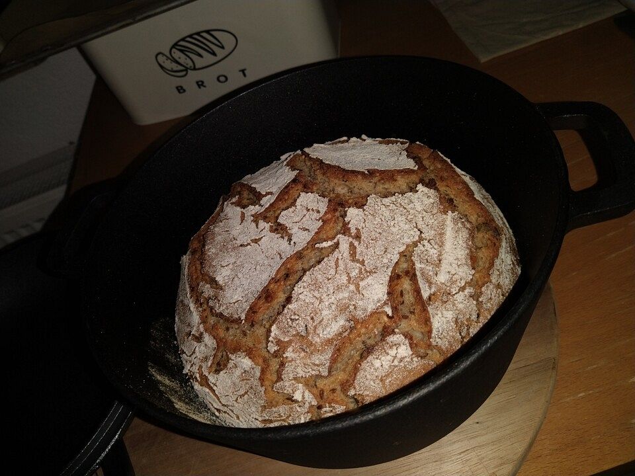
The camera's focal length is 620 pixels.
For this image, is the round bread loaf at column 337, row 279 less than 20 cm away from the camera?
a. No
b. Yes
a
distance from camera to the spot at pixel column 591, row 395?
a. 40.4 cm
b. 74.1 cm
a
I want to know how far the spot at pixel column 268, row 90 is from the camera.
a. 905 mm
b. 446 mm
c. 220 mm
b
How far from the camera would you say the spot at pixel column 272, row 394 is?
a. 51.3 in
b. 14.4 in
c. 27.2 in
b
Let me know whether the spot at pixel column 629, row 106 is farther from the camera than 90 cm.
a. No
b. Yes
a
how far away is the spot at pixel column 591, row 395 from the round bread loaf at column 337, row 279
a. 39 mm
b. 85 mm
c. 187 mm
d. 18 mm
c
